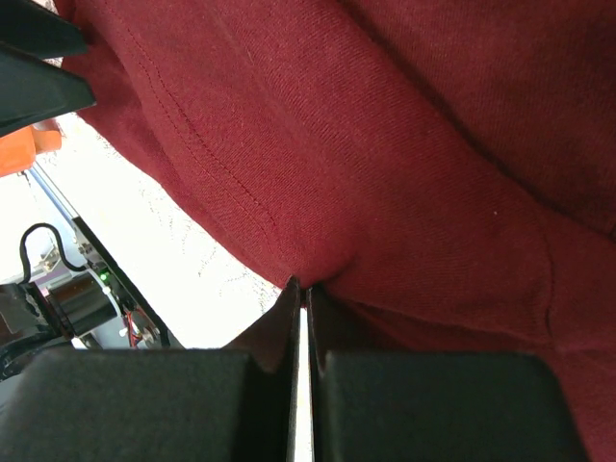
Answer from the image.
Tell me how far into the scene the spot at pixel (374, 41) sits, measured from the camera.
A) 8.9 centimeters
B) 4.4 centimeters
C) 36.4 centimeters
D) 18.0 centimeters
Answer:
A) 8.9 centimeters
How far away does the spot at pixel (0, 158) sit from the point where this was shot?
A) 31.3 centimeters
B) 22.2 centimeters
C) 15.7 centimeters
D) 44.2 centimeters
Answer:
A) 31.3 centimeters
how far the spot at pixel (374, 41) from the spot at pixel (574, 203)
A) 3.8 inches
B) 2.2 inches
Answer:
B) 2.2 inches
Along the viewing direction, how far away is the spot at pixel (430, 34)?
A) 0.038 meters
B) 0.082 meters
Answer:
B) 0.082 meters
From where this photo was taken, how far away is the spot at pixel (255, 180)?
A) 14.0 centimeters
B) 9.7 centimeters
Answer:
A) 14.0 centimeters
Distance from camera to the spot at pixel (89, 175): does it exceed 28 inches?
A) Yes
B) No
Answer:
B) No
